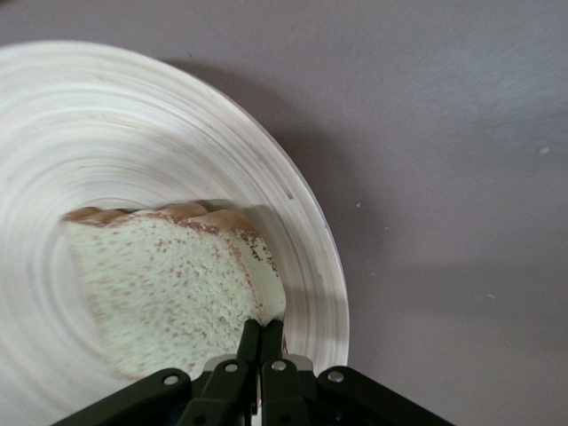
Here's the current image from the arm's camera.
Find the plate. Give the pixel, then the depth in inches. (x=134, y=116), 7.0 inches
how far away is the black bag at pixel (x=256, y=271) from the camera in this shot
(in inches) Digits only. can't see any black bag
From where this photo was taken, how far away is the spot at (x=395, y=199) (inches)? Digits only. 7.8
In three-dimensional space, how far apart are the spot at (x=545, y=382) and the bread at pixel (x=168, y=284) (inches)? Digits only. 9.2
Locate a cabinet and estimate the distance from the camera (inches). not in view
